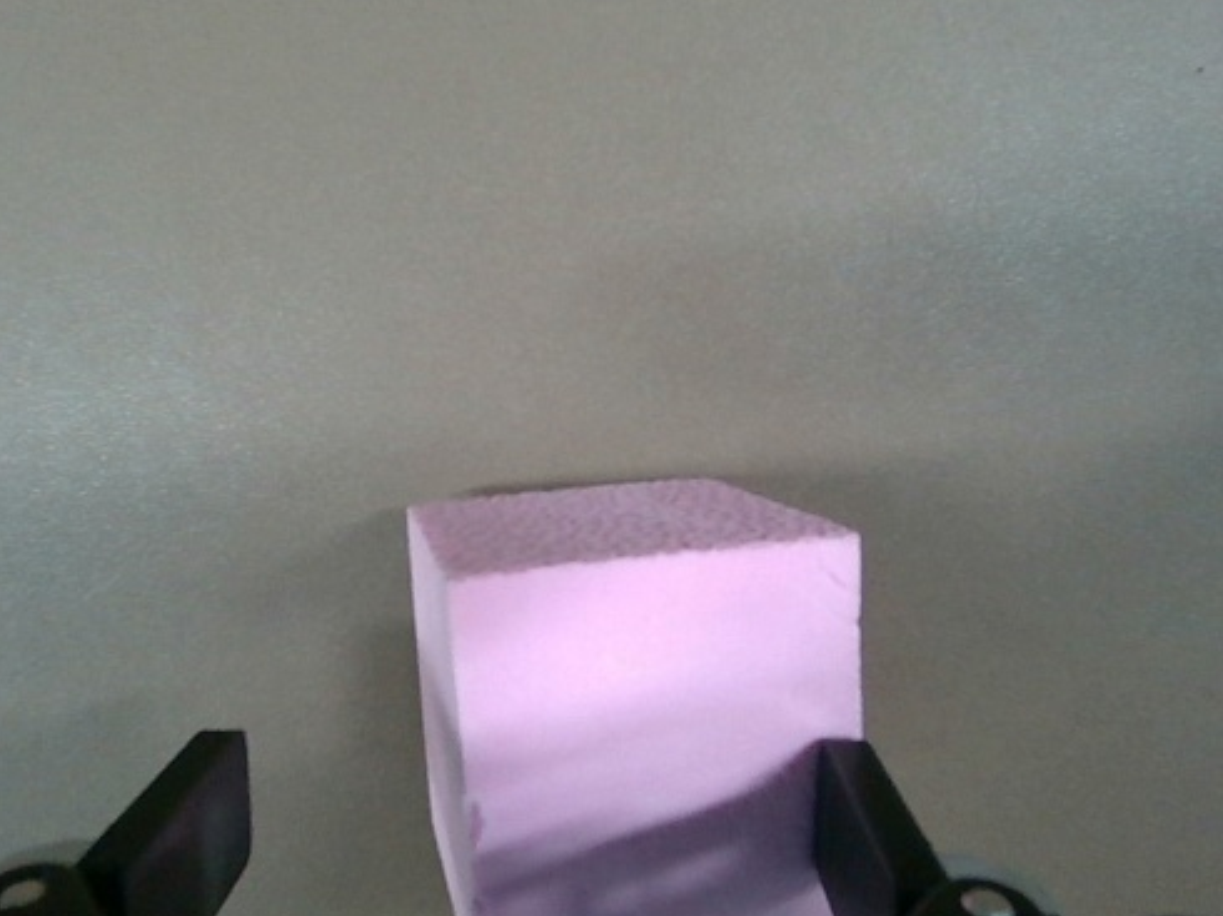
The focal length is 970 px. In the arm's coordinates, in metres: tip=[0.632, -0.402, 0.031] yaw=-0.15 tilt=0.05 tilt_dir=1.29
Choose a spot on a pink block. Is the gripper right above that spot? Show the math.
Pink block: at (637, 725)
Spot straight below the gripper: (533, 788)
Offset right in the image ≈ 0.017 m
Offset up in the image ≈ 0.021 m
Image right, in the arm's axes = (cos(yaw), sin(yaw)) = (cos(-0.15), sin(-0.15)) = (0.989, -0.149)
Image up, in the arm's axes = (-sin(yaw), cos(yaw)) = (0.149, 0.989)
Move = offset right * image right + offset up * image up = 0.017 * (0.989, -0.149) + 0.021 * (0.149, 0.989) = (0.020, 0.018) m
Goal = tip + move = (0.632, -0.402) + (0.020, 0.018) = (0.652, -0.384) m
Distance to move = sqrt(0.020^2 + 0.018^2) = 0.027 m
Lined up (within 0.02 m)? 0.027 >= 0.02, so no
